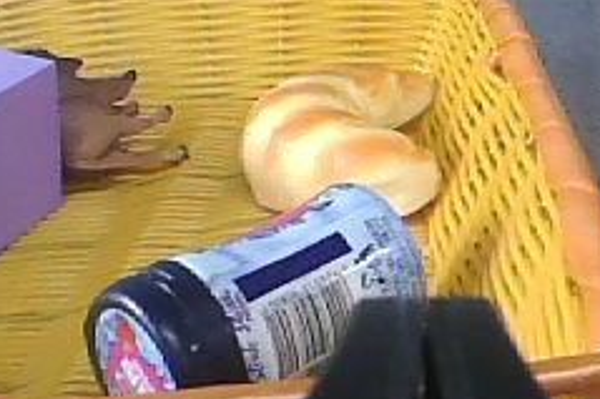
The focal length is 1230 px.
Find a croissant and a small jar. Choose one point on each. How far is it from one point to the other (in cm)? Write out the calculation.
Croissant: pixel (320, 129), depth ~ 43.3 cm
Small jar: pixel (247, 309), depth ~ 30.8 cm
Gap in the image plane ~ 4.1 cm
Depth gap = 43.3 - 30.8 = 12.5 cm
Straight-line distance = sqrt(gap in the image plane**2 + depth gap**2) = sqrt(4.1**2 + 12.5**2) = 13.2 cm
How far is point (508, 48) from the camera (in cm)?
43.3
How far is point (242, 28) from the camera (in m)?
0.57
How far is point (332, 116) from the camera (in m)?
0.44
